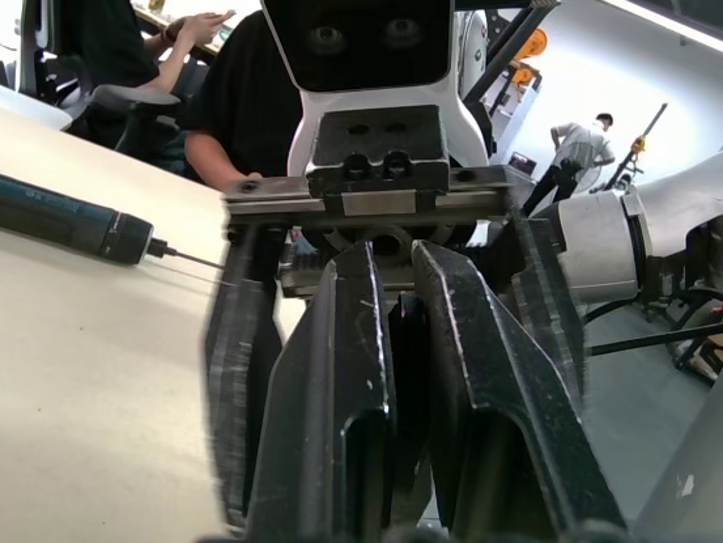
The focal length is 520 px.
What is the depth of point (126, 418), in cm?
28.7
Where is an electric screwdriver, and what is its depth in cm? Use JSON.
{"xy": [33, 213], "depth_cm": 38.9}
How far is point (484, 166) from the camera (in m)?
0.13
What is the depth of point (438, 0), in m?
0.11
